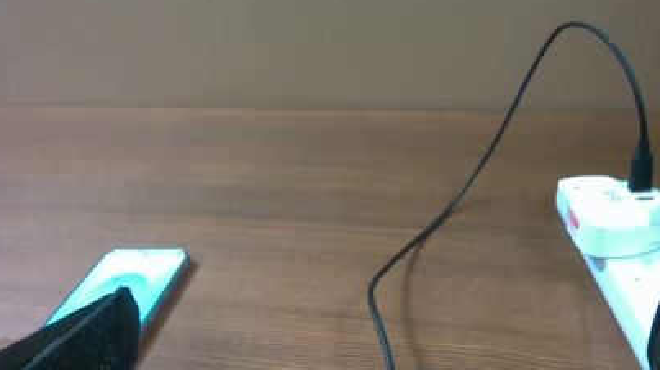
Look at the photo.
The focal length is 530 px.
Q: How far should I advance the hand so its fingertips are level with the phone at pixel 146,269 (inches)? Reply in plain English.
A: Along the gripper's pointing direction, the phone at pixel 146,269 lies ahead of the fingertips by 9.3 in.
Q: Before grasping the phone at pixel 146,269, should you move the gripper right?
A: No
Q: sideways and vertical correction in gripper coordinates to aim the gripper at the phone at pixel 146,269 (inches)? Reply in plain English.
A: Aligning the claw with the phone at pixel 146,269 in the gripper frame takes 7.2 in to the left and 7.3 in down.
